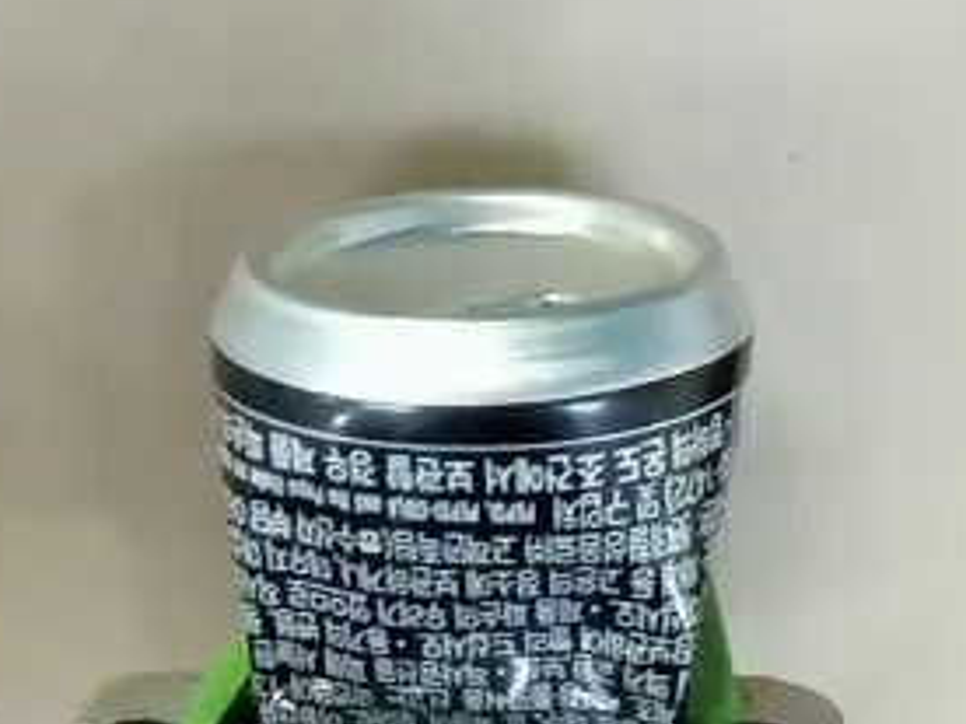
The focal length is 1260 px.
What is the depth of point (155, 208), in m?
0.134
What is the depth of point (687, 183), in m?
0.143
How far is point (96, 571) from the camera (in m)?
0.145
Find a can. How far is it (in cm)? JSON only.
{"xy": [477, 386], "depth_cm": 9.2}
